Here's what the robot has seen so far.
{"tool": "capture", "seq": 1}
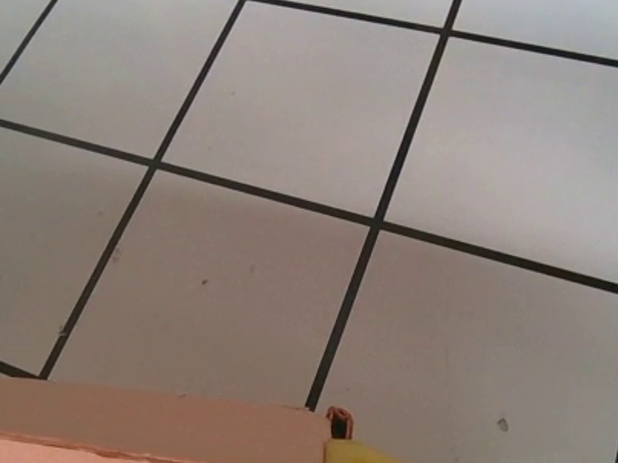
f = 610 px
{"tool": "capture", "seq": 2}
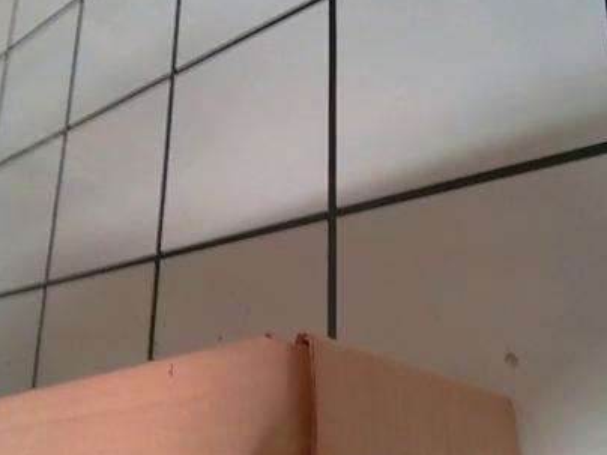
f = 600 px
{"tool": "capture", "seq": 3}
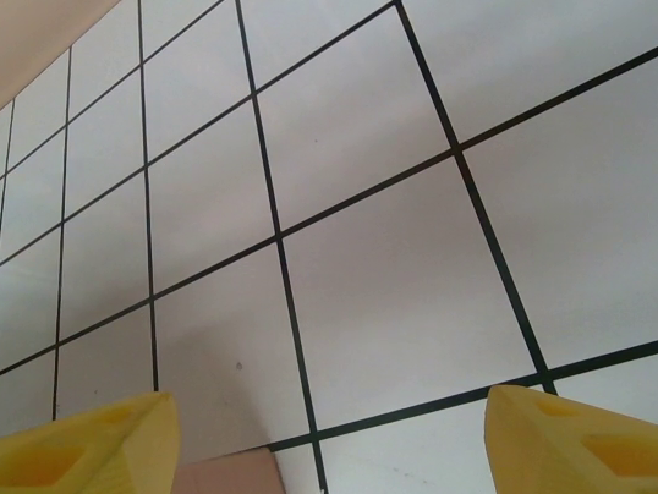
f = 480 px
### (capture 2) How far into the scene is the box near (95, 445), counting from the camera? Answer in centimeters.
~11.6 cm

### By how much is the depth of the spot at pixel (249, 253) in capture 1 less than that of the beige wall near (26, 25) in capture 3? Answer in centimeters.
22.9 cm

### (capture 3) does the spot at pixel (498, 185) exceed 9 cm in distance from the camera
yes

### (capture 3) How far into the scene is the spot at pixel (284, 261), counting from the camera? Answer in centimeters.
~24.9 cm

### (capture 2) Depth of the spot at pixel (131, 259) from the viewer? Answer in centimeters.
~29.6 cm

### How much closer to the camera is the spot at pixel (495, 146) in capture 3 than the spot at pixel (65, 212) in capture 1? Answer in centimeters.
5.2 cm

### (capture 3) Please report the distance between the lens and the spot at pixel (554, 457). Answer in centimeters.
~6.8 cm

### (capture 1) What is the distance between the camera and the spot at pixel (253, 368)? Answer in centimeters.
~21.6 cm

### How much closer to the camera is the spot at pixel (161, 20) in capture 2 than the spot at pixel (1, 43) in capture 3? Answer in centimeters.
14.1 cm

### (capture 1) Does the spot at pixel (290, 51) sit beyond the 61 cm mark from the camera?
no

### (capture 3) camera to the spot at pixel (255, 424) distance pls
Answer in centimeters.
~23.2 cm

